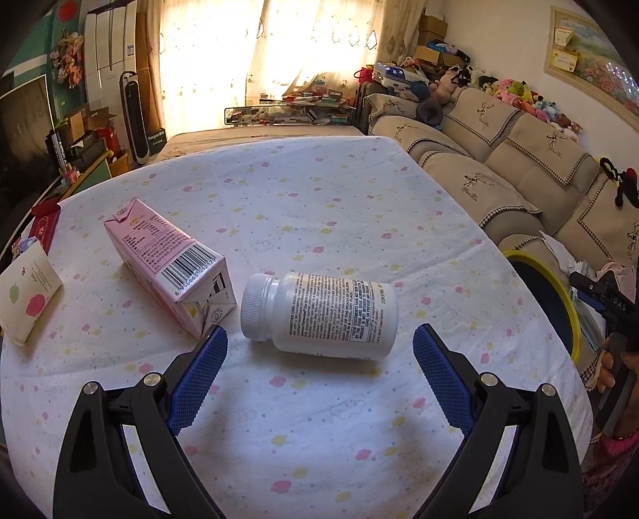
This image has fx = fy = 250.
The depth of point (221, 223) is twenty-two centimetres.
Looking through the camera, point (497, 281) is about twenty centimetres away.
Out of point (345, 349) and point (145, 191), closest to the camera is point (345, 349).
